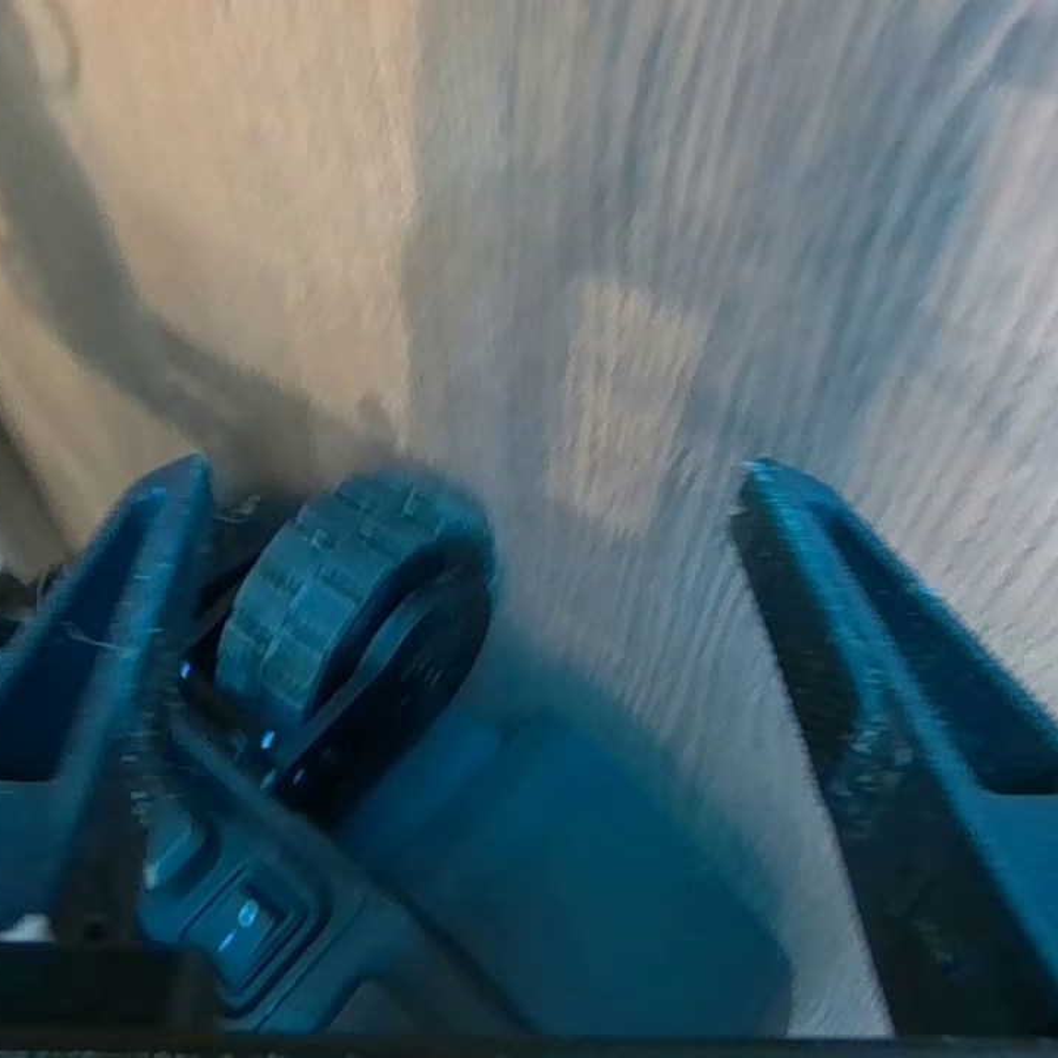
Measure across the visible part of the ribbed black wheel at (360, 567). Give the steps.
True span ≈ 13.5 cm
Edges: (217, 684), (453, 493)
Span in the image = √((453 − 217)² + (684 − 493)²) = 304 px
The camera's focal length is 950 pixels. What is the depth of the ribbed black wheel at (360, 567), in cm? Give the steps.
Distance = focal length × true span / span in the image = 950 × 13.5 / 304 = 42.2 cm
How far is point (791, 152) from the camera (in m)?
0.236
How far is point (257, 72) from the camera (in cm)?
35.5
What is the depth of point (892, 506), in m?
0.281
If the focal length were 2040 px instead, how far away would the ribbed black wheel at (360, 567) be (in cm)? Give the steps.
Distance = focal length × true span / span in the image = 2040 × 13.5 / 304 = 90.6 cm
